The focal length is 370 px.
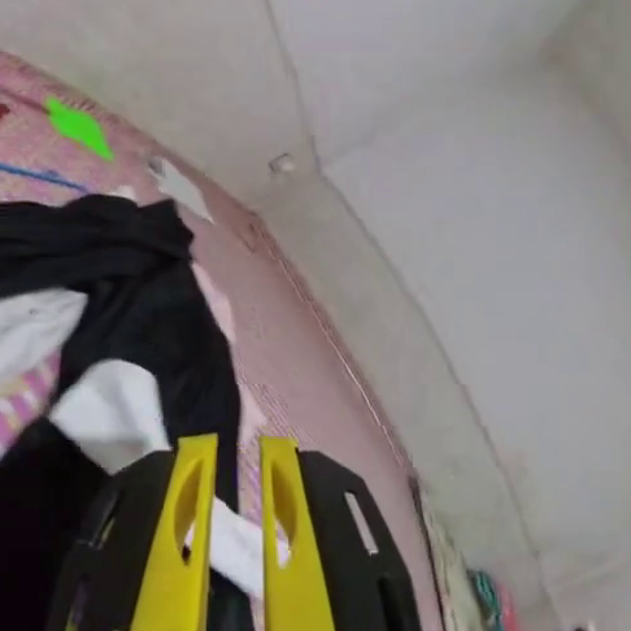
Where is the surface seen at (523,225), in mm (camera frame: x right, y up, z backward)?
(1205, 595, -2025)

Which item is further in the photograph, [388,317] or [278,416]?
[388,317]

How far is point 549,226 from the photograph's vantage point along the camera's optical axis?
1996 mm

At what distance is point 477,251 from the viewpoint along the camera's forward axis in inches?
82.42

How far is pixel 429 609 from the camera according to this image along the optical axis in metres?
1.02

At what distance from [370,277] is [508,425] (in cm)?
124.9

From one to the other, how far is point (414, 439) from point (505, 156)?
1.82m

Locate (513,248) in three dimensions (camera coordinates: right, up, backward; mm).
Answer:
(1146, 452, -2053)

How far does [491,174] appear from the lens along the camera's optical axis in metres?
2.02

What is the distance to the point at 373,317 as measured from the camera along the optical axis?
2262mm

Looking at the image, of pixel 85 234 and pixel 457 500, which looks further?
pixel 457 500

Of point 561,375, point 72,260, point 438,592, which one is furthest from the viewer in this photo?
point 561,375

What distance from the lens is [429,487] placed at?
2241 mm

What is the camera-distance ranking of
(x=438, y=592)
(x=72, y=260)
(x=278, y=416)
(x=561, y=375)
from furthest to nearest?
(x=561, y=375)
(x=438, y=592)
(x=278, y=416)
(x=72, y=260)

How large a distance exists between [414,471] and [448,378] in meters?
0.66

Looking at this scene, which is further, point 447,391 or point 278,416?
point 447,391

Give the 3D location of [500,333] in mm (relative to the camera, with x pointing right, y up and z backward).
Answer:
(1104, -42, -2110)

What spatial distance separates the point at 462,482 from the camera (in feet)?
7.21

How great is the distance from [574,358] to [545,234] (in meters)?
0.75

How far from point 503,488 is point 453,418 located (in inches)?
24.74

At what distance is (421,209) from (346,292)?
26.19 inches

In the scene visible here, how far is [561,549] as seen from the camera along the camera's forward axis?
6.752ft

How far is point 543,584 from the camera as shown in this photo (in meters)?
2.07
